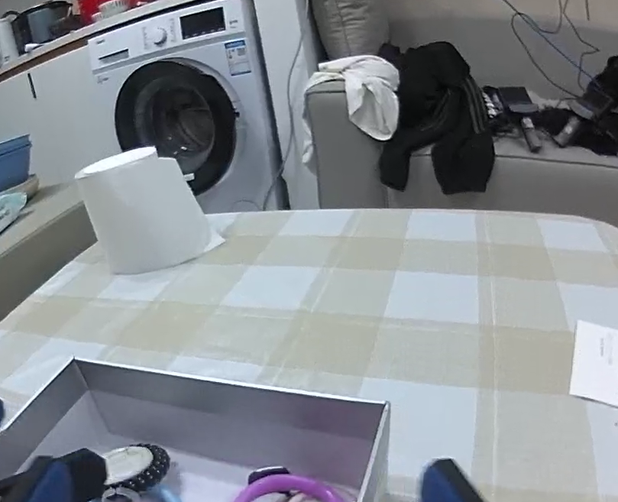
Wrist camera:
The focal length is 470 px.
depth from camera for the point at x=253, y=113 1.427 meters
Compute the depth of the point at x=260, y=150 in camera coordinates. 1.476 meters
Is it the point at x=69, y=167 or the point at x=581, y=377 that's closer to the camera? the point at x=581, y=377
